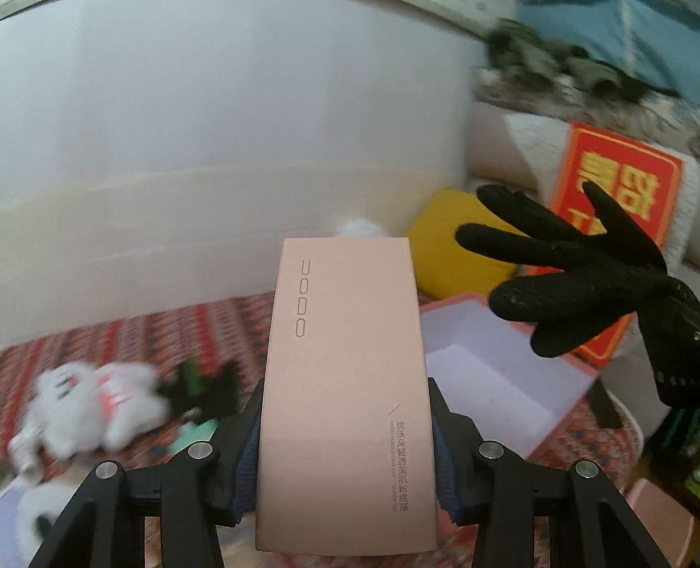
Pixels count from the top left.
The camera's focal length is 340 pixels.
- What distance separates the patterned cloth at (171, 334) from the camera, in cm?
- 60.7 cm from the camera.
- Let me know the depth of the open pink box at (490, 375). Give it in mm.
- Maybe 598 mm.
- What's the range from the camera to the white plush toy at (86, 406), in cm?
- 32.0 cm from the camera.
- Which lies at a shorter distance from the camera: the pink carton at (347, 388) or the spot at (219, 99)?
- Going with the pink carton at (347, 388).
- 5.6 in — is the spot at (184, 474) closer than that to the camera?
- Yes
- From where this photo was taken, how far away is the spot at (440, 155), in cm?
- 94.4 cm from the camera.
